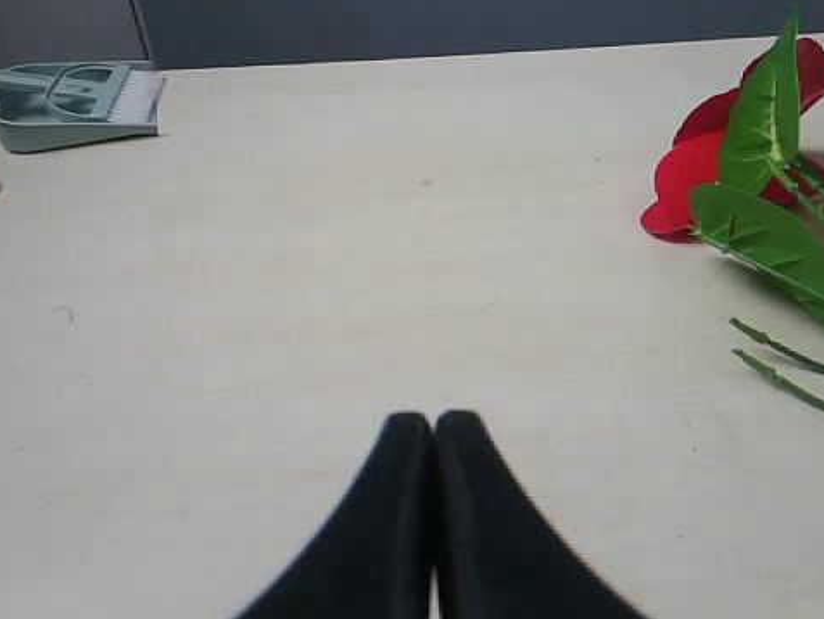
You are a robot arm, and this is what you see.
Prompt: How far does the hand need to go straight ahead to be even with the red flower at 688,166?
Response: 0.326 m

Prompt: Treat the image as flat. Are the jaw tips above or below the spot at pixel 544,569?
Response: above

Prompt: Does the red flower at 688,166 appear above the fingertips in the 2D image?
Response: yes

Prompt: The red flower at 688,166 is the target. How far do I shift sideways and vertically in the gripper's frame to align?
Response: right 0.136 m; down 0.042 m

